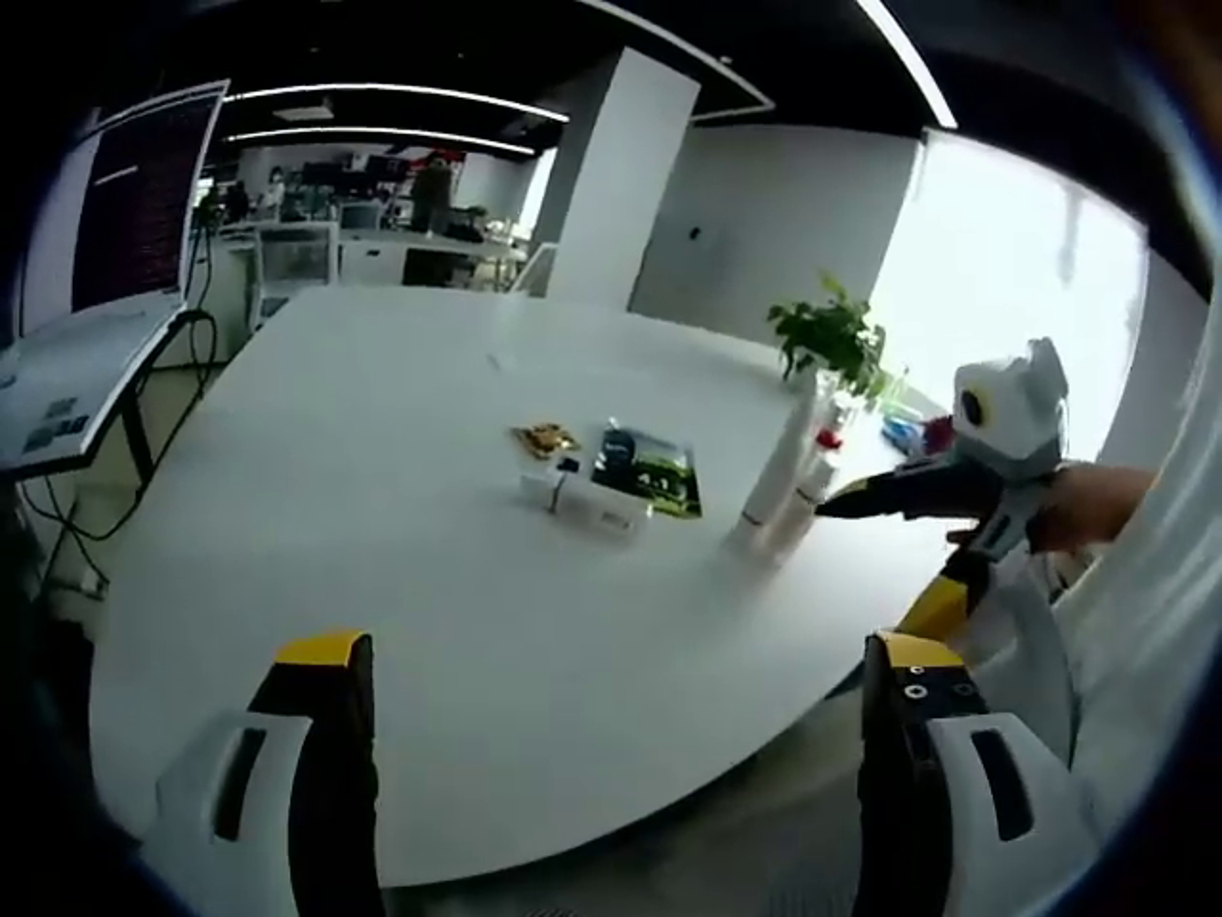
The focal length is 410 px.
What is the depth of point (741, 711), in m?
0.226
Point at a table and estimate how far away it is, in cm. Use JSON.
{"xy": [344, 516], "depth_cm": 26.7}
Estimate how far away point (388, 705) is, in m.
0.166
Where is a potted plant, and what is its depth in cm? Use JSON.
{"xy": [833, 333], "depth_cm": 95.5}
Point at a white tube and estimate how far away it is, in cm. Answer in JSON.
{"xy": [778, 467], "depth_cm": 34.3}
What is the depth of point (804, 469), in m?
0.336
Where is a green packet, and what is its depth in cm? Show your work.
Pixel: (646, 470)
Endpoints: (596, 456), (698, 489)
Span in pixels = sqrt((698 - 596)^2 + (489 - 456)^2) = 107 px
Physical span ≈ 12.2 cm
Depth = focal length * physical span / span in pixels = 410 * 12.2 / 107 = 46.7 cm
